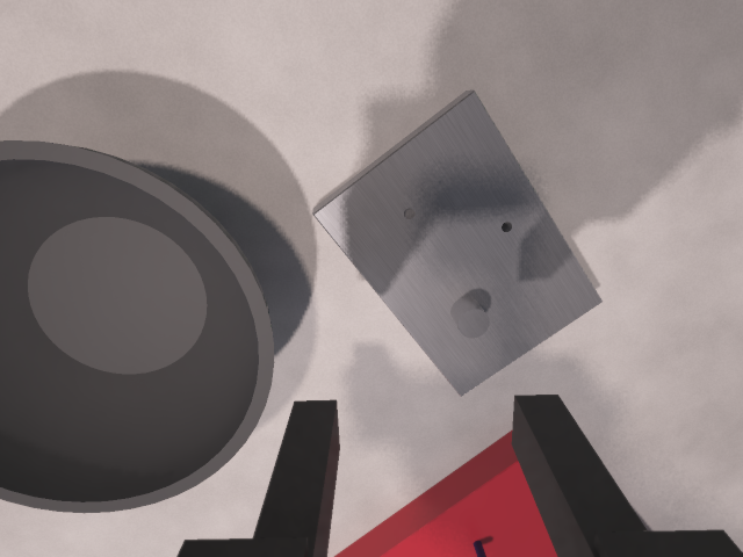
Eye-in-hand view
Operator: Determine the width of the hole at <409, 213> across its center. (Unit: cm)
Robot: 0.4
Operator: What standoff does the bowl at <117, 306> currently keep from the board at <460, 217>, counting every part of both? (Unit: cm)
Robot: 3.2
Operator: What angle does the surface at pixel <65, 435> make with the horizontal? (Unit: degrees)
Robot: 58
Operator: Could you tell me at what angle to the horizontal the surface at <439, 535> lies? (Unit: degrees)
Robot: 0
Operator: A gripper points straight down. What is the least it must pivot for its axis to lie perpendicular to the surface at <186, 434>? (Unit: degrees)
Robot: 62
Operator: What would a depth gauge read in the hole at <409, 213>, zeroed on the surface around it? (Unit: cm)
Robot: 0.4
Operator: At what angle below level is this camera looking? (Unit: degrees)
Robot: 69
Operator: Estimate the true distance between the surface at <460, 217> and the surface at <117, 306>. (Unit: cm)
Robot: 13.5
